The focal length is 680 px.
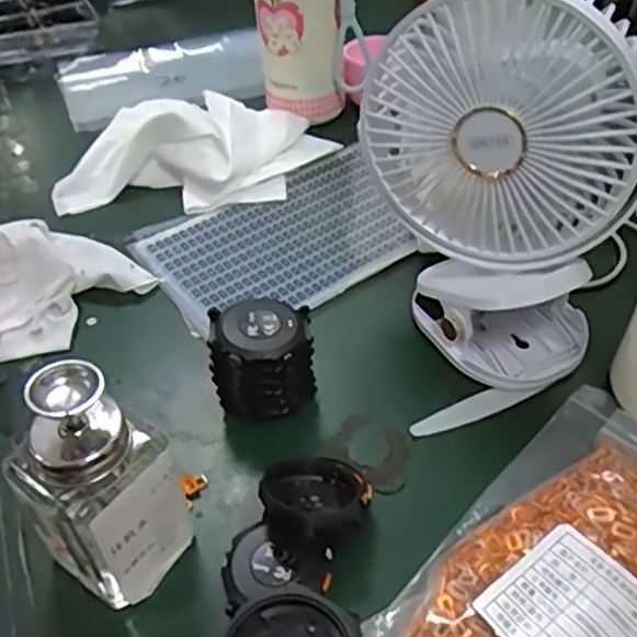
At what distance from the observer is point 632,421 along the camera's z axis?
370mm

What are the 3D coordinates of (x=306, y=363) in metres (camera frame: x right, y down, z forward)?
(-0.006, 0.024, 0.369)

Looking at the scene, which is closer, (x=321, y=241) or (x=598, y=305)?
(x=598, y=305)

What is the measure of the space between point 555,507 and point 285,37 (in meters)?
0.427

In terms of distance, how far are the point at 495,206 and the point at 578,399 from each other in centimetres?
12.1

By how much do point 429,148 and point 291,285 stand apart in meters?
0.132

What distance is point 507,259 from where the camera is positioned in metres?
0.390

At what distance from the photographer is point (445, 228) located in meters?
0.399

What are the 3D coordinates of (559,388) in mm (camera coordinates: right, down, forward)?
(141, 41, 397)

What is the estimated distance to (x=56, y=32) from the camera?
2.354 ft

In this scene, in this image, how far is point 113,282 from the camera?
0.451 metres

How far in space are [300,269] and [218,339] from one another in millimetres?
131

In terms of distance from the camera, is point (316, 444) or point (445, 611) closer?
point (445, 611)

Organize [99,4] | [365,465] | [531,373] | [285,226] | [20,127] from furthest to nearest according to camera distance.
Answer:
[99,4]
[20,127]
[285,226]
[531,373]
[365,465]

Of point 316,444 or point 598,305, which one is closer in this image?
point 316,444

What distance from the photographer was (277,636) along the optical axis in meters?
0.240

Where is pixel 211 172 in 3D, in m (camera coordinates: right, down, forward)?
(-0.079, -0.108, 0.504)

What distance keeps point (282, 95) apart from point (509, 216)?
0.285m

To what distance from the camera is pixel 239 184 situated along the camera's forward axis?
1.697 ft

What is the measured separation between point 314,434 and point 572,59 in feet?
0.814

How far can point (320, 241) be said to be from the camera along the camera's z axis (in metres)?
0.488

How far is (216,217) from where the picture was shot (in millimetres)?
494

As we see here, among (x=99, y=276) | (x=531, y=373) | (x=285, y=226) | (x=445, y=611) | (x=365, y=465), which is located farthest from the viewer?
(x=285, y=226)
